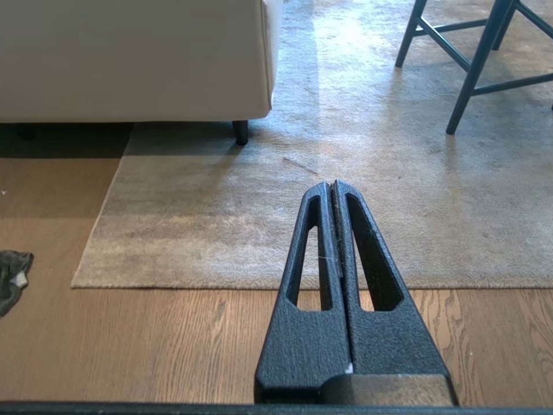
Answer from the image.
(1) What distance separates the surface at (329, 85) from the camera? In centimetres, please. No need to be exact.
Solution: 123 centimetres
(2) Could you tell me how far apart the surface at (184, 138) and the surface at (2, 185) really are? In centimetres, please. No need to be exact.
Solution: 49 centimetres
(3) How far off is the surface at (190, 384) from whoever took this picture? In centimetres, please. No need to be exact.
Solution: 71 centimetres
